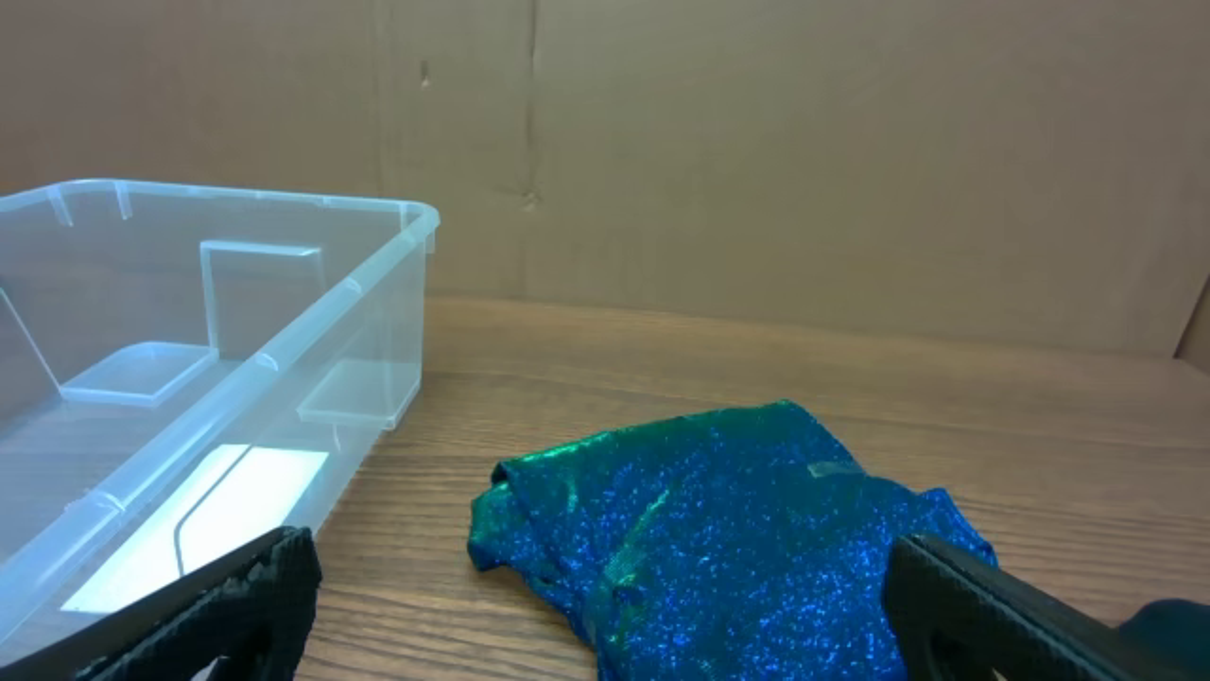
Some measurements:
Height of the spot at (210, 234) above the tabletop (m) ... 0.106
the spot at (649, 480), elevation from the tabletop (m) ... 0.045
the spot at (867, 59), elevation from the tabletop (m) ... 0.253
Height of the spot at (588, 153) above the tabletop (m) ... 0.153
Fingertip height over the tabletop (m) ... 0.185
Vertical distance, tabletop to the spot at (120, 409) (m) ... 0.000
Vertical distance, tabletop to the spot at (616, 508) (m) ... 0.042
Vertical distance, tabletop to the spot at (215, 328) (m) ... 0.030
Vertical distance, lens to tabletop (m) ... 0.258
